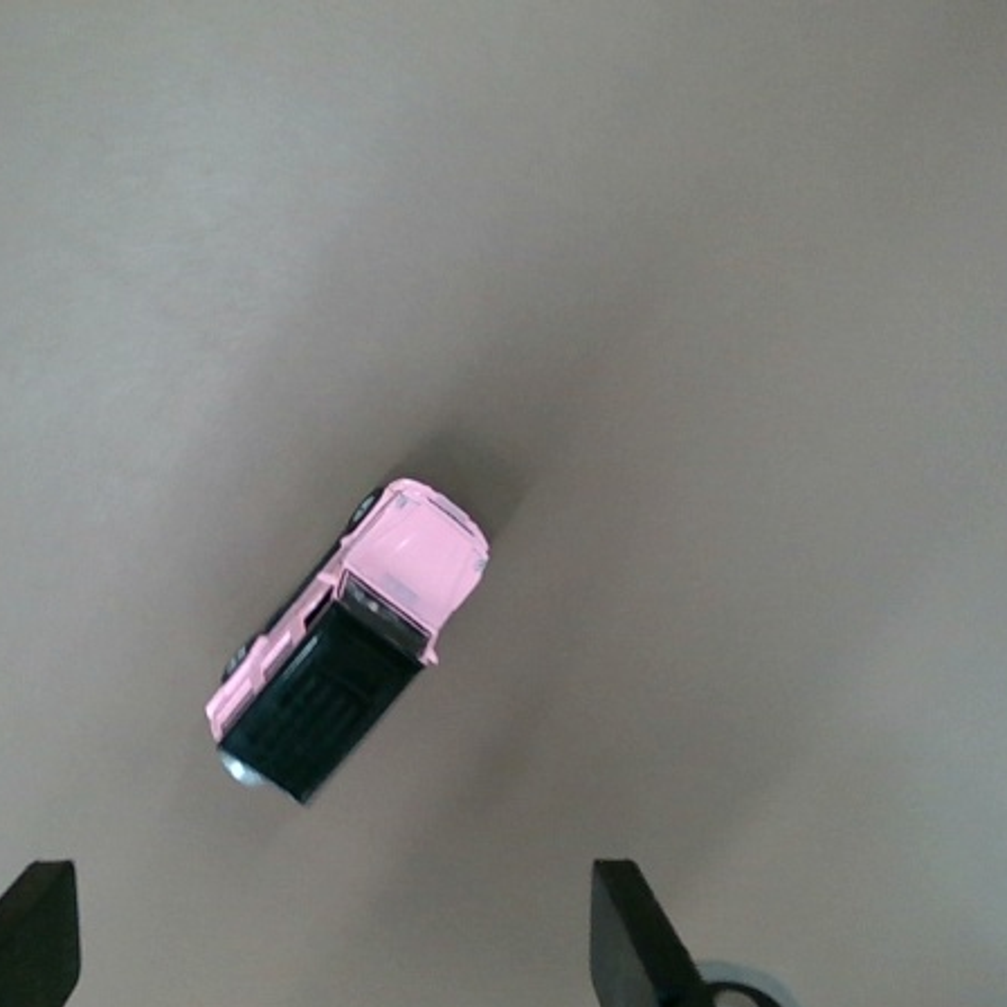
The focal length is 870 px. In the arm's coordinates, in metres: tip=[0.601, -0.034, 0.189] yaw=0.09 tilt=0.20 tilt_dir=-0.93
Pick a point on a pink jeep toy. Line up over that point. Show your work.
Pink jeep toy: pixel (345, 641)
Going straight down, the gripper lands at: (315, 609)
Error right in the image ≈ 0.009 m
Error up in the image ≈ -0.010 m
Image right, in the arm's axes = (cos(yaw), sin(yaw)) = (cos(0.09), sin(0.09)) = (0.996, 0.090)
Image up, in the arm's axes = (-sin(yaw), cos(yaw)) = (-0.090, 0.996)
Move = error right * image right + error up * image up = 0.009 * (0.996, 0.090) + (-0.010) * (-0.090, 0.996) = (0.010, -0.009) m
Goal = tip + move = (0.601, -0.034) + (0.010, -0.009) = (0.611, -0.043) m
Distance to move = sqrt(0.010^2 + (-0.009)^2) = 0.013 m
Lined up before the move (within 0.02 m)? 0.013 < 0.02, so yes
